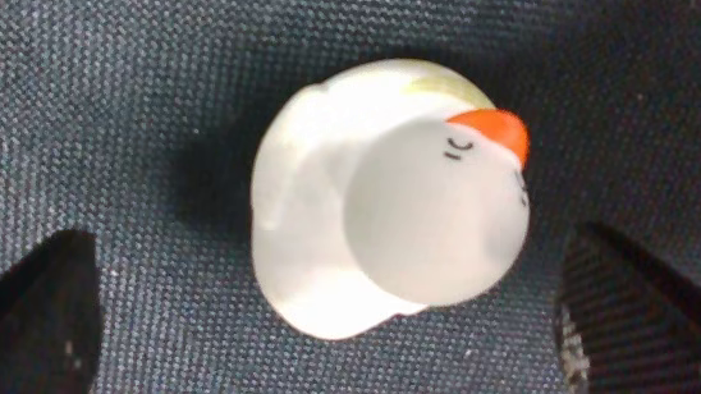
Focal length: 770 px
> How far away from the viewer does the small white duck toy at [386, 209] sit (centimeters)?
Somewhere near 11.2cm.
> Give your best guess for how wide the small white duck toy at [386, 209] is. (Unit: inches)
1.8in wide.
